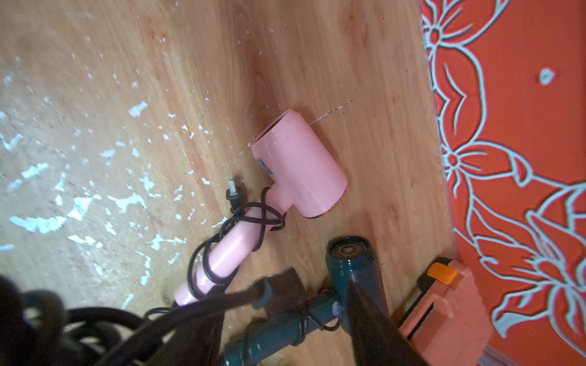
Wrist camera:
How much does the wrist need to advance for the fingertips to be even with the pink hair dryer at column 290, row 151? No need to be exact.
15 centimeters
